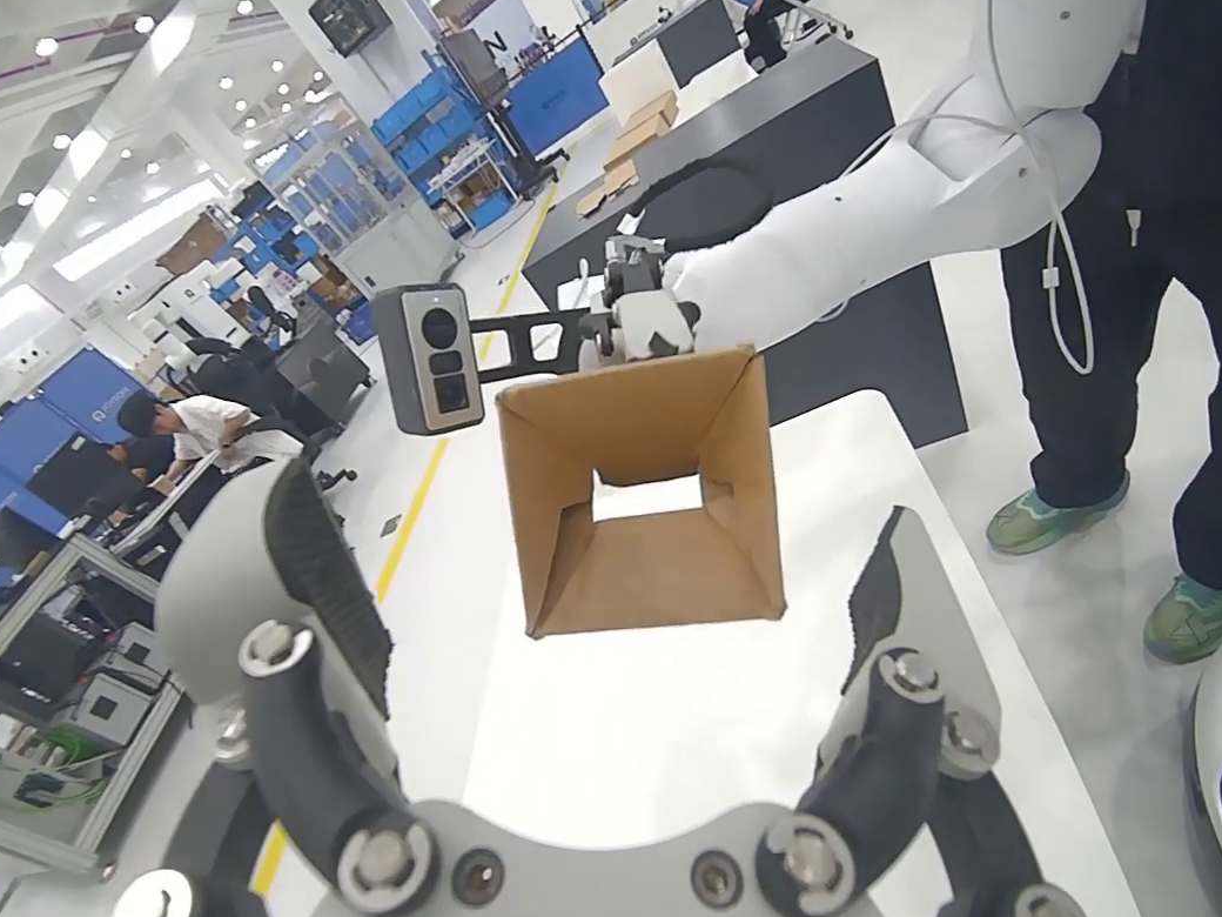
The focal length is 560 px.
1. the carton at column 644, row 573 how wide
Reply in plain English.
From the image, the width of the carton at column 644, row 573 is estimated at 7.8 cm.
